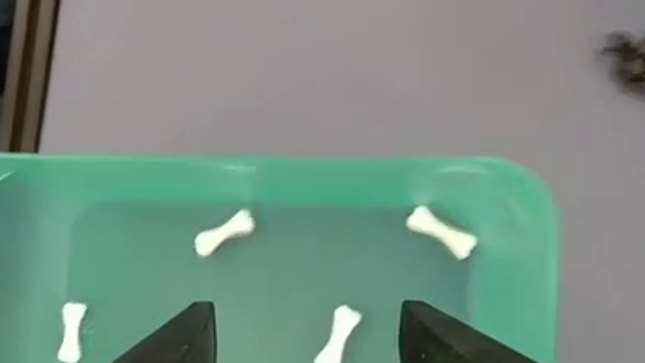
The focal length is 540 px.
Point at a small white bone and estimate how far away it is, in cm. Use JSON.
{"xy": [458, 239], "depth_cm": 19.6}
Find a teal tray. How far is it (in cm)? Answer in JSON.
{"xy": [59, 229], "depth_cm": 23.3}
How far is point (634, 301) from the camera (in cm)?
18.6
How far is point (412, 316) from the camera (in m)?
0.101
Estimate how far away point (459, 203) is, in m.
0.199
